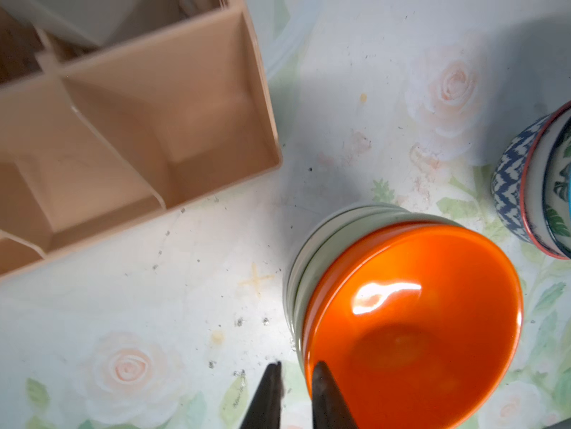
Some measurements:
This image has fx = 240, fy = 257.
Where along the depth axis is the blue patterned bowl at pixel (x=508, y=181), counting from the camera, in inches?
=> 7.2 in
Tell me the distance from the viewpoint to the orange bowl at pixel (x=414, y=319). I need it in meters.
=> 0.137 m
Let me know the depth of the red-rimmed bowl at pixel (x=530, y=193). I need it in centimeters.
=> 16.5 cm
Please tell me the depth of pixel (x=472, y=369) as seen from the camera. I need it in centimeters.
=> 11.8 cm
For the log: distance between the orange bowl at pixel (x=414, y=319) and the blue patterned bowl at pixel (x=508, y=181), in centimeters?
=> 13.9 cm
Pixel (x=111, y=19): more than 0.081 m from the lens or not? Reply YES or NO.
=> YES
